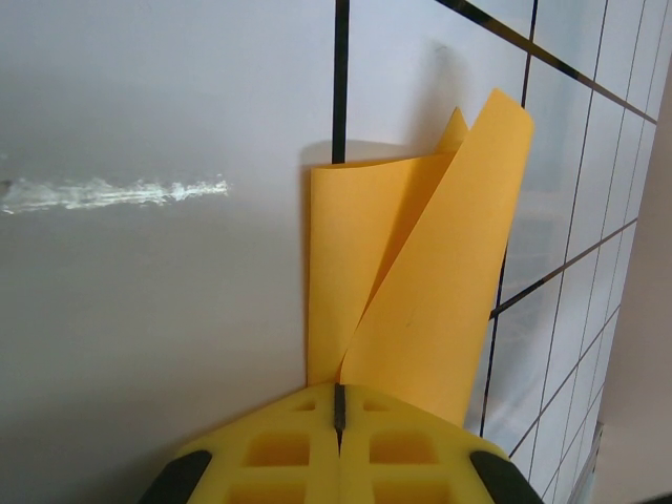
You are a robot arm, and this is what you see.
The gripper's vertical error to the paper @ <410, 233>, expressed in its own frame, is 3.3cm up.
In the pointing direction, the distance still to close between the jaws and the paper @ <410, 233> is 2.2cm.
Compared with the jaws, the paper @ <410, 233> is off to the right.
